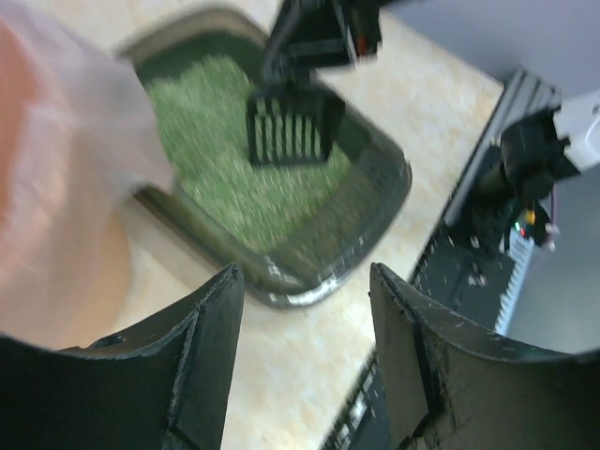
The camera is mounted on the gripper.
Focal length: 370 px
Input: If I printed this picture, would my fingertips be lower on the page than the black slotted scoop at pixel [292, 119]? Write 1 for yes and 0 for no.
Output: 1
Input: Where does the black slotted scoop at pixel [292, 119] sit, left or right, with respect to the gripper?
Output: left
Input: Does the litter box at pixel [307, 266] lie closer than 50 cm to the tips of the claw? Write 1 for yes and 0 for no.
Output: 1
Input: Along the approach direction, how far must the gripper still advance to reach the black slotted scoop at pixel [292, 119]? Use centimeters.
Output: ~25.0 cm
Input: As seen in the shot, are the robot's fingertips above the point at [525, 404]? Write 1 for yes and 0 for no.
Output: 1
